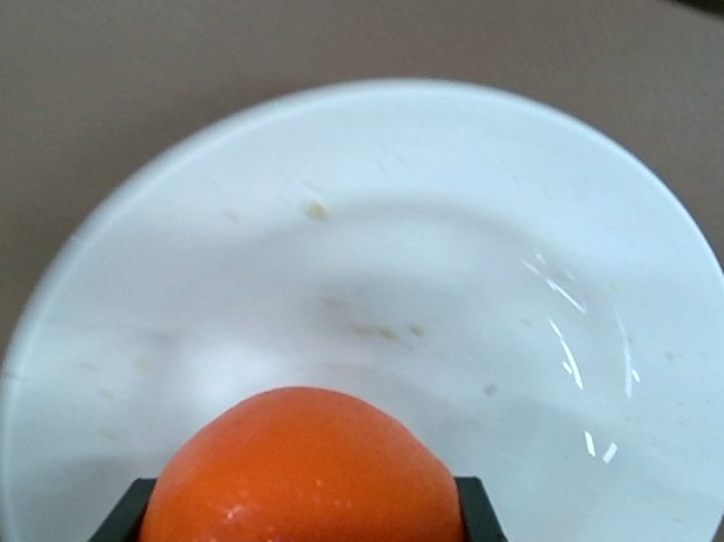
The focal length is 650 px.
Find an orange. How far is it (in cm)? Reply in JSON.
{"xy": [302, 529], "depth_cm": 11.5}
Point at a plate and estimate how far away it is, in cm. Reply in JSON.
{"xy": [439, 252], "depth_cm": 19.2}
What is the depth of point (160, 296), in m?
0.180
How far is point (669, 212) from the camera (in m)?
0.185
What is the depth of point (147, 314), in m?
0.180
